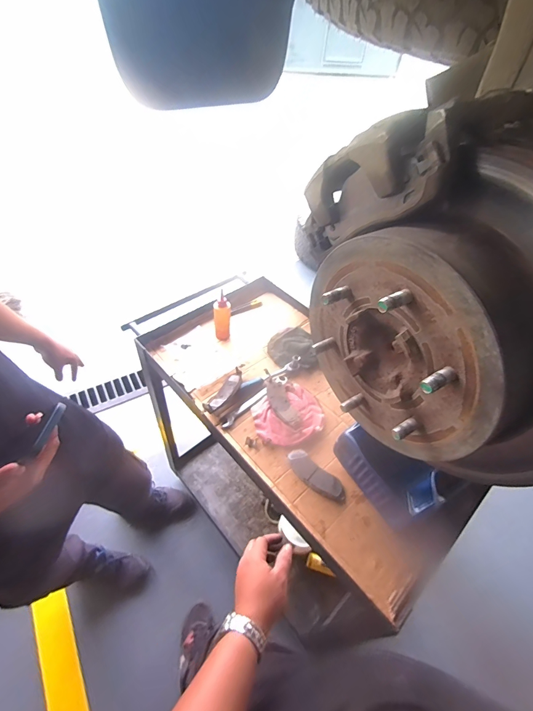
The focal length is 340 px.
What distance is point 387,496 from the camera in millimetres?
635

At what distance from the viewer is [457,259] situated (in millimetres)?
240

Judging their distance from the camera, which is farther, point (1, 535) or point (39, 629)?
point (39, 629)

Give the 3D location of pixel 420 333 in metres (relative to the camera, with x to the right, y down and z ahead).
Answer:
(0.126, -0.018, 0.280)

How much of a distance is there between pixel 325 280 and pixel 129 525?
1361 millimetres

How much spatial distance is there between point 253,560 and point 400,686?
24.3cm

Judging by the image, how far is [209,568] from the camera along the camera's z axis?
1.279 metres

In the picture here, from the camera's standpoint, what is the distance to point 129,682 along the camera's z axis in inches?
44.00

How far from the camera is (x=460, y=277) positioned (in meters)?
0.235

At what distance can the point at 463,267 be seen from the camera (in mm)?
237

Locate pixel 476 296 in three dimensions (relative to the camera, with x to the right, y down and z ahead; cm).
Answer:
(14.1, -4.0, 23.1)

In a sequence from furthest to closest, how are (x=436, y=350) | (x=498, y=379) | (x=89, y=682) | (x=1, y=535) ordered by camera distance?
(x=89, y=682) → (x=1, y=535) → (x=436, y=350) → (x=498, y=379)

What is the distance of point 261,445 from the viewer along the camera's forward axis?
0.764 m

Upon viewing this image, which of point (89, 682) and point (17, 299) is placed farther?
point (17, 299)

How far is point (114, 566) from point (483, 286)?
1.406 m

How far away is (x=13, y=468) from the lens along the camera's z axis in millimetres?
422

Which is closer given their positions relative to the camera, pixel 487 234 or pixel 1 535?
pixel 487 234

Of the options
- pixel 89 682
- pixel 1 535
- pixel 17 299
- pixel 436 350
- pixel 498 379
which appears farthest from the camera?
pixel 17 299

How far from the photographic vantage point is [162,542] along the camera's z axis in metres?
1.330

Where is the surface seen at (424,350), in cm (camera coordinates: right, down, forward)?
(13.0, -0.4, 28.2)

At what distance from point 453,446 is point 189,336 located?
77.0 cm

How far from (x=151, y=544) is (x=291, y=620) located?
1.891 feet

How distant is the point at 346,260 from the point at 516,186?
0.436ft
